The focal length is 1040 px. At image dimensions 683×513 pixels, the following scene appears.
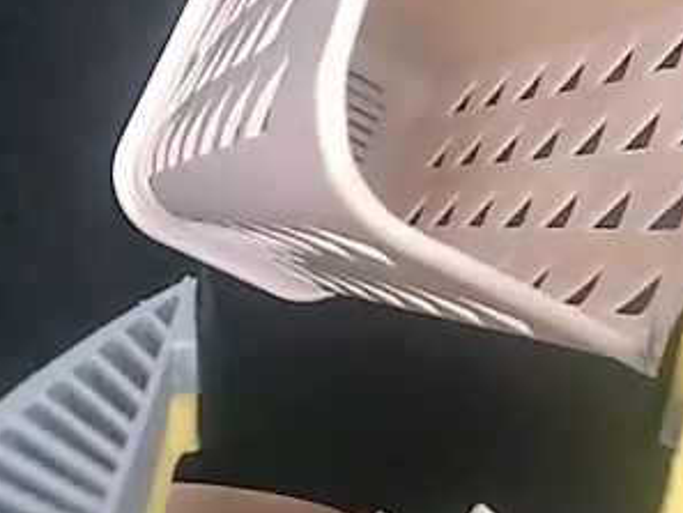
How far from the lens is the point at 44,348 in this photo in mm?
255

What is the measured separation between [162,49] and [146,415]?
174 millimetres

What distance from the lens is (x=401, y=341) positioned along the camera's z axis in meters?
0.287

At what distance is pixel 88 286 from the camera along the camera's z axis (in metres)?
0.259

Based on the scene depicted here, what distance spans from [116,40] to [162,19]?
0.043 ft

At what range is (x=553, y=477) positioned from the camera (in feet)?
0.996

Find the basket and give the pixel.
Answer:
[534, 56]

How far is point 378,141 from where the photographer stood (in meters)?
0.278

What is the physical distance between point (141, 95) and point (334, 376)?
0.089 metres

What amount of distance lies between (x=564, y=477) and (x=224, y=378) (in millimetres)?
104

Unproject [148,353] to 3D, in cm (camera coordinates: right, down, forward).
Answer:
(-2.1, 1.1, 11.7)

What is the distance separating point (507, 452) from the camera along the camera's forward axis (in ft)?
0.980

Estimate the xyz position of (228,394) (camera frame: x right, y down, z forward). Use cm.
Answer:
(-2.9, 3.5, 27.1)

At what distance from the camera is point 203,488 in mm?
264

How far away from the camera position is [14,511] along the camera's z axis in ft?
0.305
